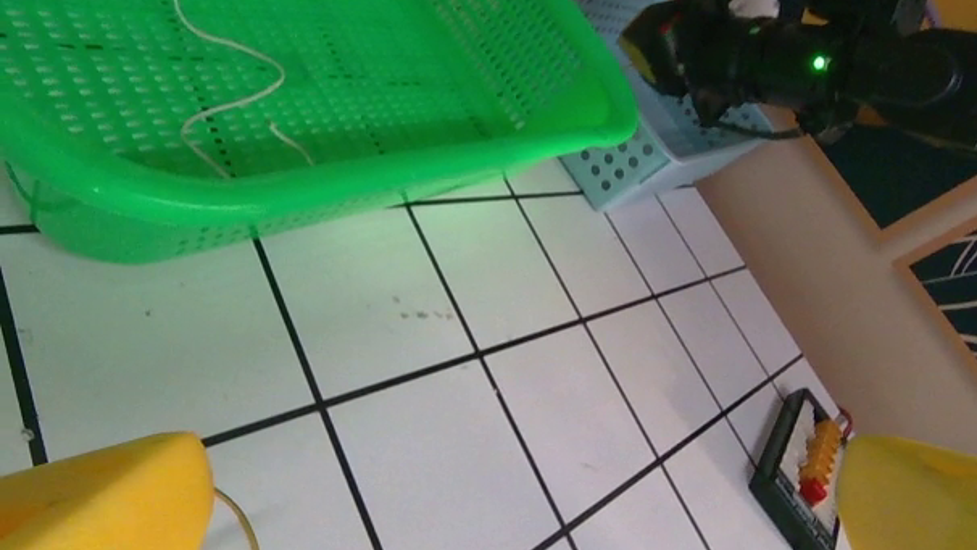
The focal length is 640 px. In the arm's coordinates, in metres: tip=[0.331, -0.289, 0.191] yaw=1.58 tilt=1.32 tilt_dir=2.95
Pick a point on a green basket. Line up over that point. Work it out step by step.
Green basket: pixel (445, 68)
Going straight down, the gripper lands: below the image
Gap right in the image ≈ 0.057 m
Gap up in the image ≈ 0.388 m
Image right, in the arm's axes = (cos(yaw), sin(yaw)) = (cos(1.58), sin(1.58)) = (-0.009, 1.000)
Image up, in the arm's axes = (-sin(yaw), cos(yaw)) = (-1.000, -0.009)
Move = gap right · image right + gap up · image up = 0.057 · (-0.009, 1.000) + 0.388 · (-1.000, -0.009) = (-0.389, 0.054) m
Goal = tip + move = (0.331, -0.289) + (-0.389, 0.054) = (-0.058, -0.235) m
Length of the move = √((-0.389)² + 0.054²) = 0.393 m
Lined up already (within 0.02 m)? 0.393 ≥ 0.02, so no
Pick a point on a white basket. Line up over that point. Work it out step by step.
White basket: pixel (679, 165)
Going straight down, the gripper lands: below the image
Gap right in the image ≈ 0.227 m
Gap up in the image ≈ 0.336 m
Image right, in the arm's axes = (cos(yaw), sin(yaw)) = (cos(1.58), sin(1.58)) = (-0.009, 1.000)
Image up, in the arm's axes = (-sin(yaw), cos(yaw)) = (-1.000, -0.009)
Move = gap right · image right + gap up · image up = 0.227 · (-0.009, 1.000) + 0.336 · (-1.000, -0.009) = (-0.338, 0.224) m
Goal = tip + move = (0.331, -0.289) + (-0.338, 0.224) = (-0.007, -0.065) m
Length of the move = √((-0.338)² + 0.224²) = 0.405 m
Lined up already (within 0.02 m)? 0.405 ≥ 0.02, so no
